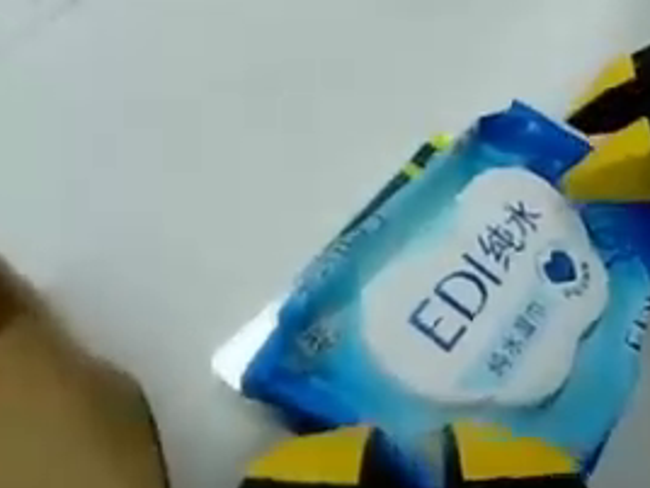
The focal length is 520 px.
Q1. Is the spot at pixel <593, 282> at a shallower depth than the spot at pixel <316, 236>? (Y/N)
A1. Y

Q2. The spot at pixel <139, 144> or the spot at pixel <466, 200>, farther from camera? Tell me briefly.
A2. the spot at pixel <139, 144>

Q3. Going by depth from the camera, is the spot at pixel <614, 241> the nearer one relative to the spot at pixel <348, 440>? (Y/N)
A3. N

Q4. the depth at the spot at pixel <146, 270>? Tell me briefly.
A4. 219mm from the camera.

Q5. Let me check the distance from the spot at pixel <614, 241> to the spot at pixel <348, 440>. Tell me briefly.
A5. It's about 148mm.

